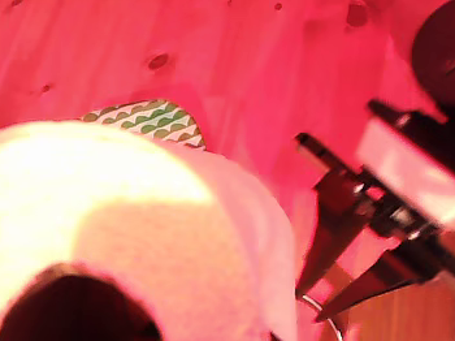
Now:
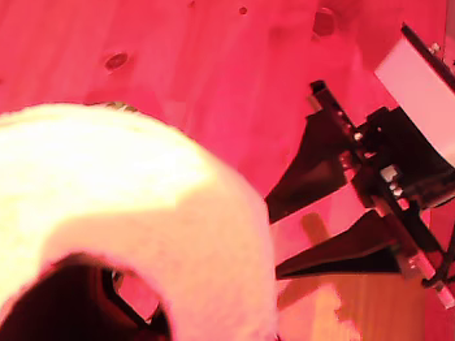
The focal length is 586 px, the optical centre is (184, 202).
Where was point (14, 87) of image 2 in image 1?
[65, 90]
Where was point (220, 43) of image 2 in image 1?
[256, 39]
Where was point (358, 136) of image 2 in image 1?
moved
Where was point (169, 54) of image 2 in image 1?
[208, 51]
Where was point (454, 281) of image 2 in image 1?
moved
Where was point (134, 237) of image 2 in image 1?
moved
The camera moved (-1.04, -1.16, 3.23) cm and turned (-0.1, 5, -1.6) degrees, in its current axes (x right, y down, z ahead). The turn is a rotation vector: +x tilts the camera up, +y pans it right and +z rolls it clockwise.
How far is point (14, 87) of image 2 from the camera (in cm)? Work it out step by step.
Same point in image 1: (65, 90)
Lens distortion: small
Without the rotation = (65, 90) rotated by (0.1, -5, 1.6) degrees = (14, 82)
Disparity in y = 82 - 87 = -5 px, too small to triangulate
Depth by eye ≈ 63.9 cm
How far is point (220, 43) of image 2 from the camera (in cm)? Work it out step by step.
Same point in image 1: (256, 39)
Lens distortion: small
Without the rotation = (256, 39) rotated by (0.1, -5, 1.6) degrees = (209, 40)
Disparity in x = 209 - 220 = -11 px
Pixels from centre = 209 - 184 = 25 px
Depth = (focal length × move right - pixels from centre × move ahead) / disparity = (586 × (-1.04) - 25 × 3.23) / (-11) = (-609.44 - 80.75) / (-11) = -690.19 / (-11) = 62.7 cm
